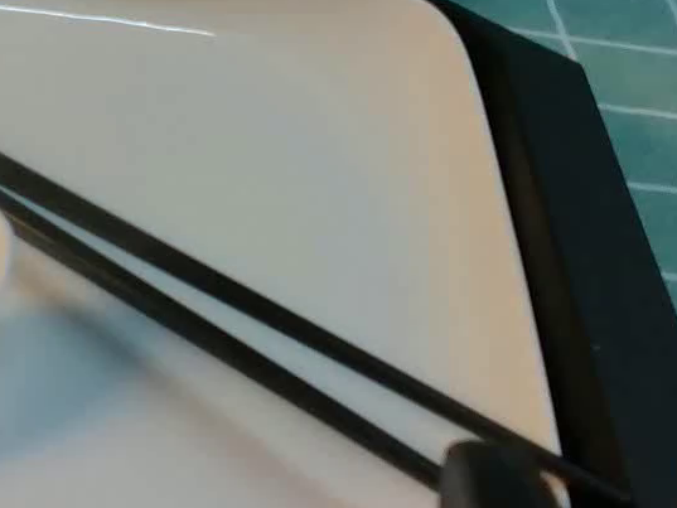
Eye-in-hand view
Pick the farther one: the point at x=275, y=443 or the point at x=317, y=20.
The point at x=317, y=20

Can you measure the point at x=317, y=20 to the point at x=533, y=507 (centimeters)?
Roughly 28.0 cm

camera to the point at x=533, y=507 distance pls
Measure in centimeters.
Roughly 9.8 cm

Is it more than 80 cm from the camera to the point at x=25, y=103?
No

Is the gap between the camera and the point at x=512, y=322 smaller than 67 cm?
Yes

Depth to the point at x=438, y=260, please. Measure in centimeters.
Roughly 30.4 cm

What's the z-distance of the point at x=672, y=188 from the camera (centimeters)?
Roughly 37.2 cm

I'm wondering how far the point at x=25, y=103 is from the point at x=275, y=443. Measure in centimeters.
Roughly 13.1 cm

